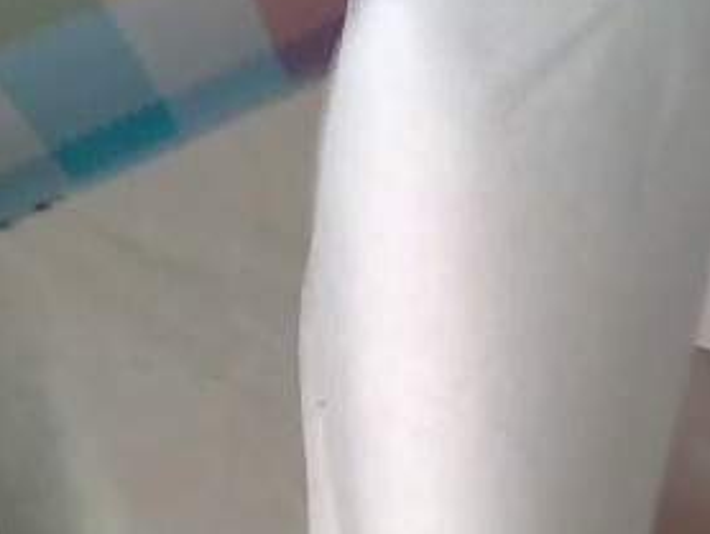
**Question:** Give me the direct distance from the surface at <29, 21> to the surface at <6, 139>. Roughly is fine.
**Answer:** Roughly 94 mm in a straight line.

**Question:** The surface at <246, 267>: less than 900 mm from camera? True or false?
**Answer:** True

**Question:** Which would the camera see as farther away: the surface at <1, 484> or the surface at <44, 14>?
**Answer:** It would be the surface at <44, 14>.

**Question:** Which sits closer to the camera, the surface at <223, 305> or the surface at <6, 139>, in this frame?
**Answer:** That would be the surface at <223, 305>.

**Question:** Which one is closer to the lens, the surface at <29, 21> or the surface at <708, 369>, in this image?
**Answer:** The surface at <708, 369> is closer to the camera.

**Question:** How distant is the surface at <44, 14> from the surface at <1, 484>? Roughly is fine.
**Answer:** About 291 mm.

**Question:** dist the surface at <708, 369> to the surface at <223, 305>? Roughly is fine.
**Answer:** Estimated: 406 mm.

